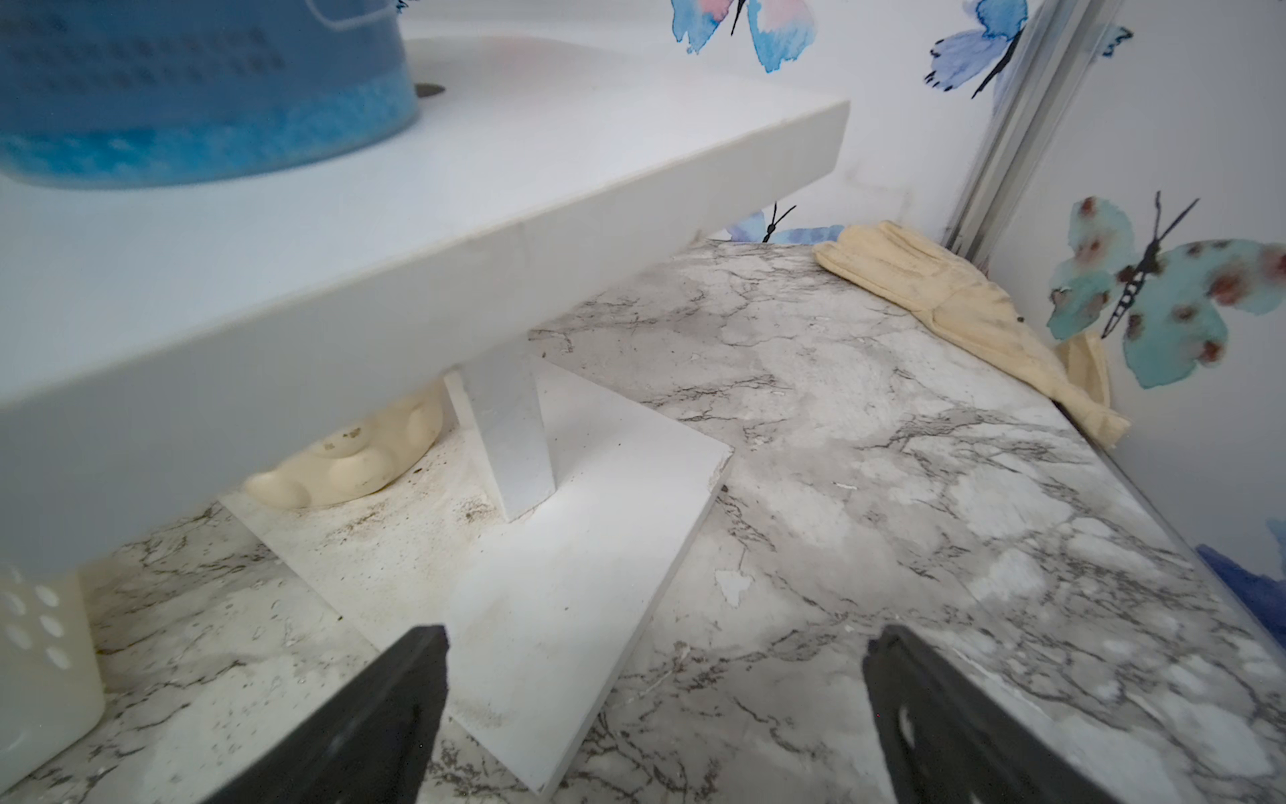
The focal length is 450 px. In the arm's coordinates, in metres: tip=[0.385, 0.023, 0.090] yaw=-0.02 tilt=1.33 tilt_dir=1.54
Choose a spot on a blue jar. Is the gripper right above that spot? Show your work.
Blue jar: pixel (145, 90)
Spot straight below the gripper: (640, 763)
Gap right in the picture ≈ -0.067 m
Gap up in the picture ≈ 0.027 m
Picture right, in the arm's axes = (cos(yaw), sin(yaw)) = (cos(-0.02), sin(-0.02)) = (1.000, -0.020)
Picture up, in the arm's axes = (-sin(yaw), cos(yaw)) = (0.020, 1.000)
Move = gap right · picture right + gap up · picture up = -0.067 · (1.000, -0.020) + 0.027 · (0.020, 1.000) = (-0.066, 0.028) m
Target = tip + move = (0.385, 0.023) + (-0.066, 0.028) = (0.319, 0.051) m
Distance to move = √((-0.066)² + 0.028²) = 0.072 m
Lined up (within 0.02 m)? 0.072 ≥ 0.02, so no
